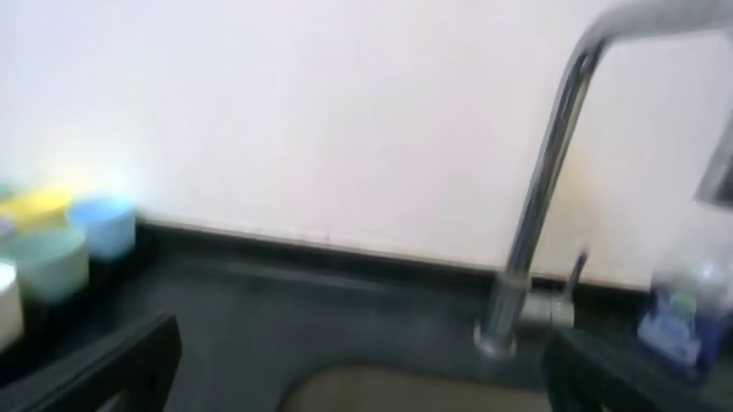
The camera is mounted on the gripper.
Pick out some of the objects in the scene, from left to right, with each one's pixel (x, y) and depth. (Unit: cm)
yellow bowl: [36, 210]; 47.9 cm
light blue cup: [50, 264]; 37.6 cm
light blue cup: [108, 223]; 45.6 cm
chrome faucet: [495, 332]; 41.9 cm

